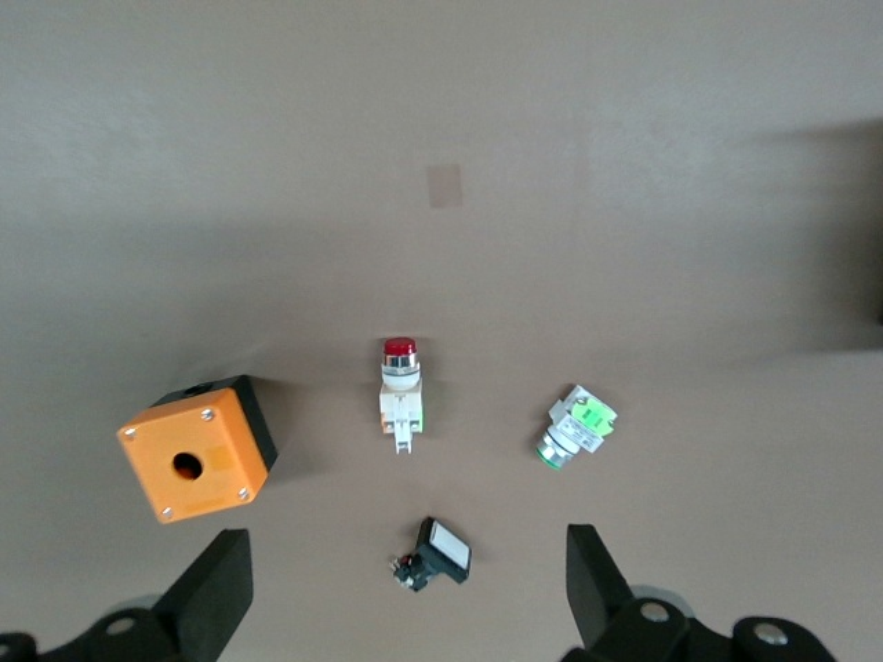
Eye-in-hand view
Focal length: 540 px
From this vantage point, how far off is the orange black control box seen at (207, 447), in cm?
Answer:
About 36.5 centimeters.
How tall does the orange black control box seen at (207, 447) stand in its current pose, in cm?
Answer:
About 6.3 centimeters.
